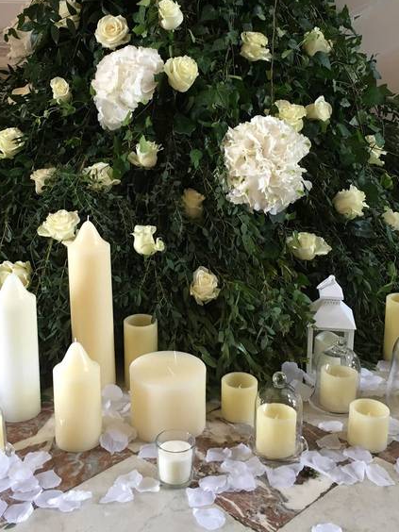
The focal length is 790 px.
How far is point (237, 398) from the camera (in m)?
1.629
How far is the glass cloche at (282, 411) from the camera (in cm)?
149.1
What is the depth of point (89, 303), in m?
1.677
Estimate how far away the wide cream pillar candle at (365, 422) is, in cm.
153.4
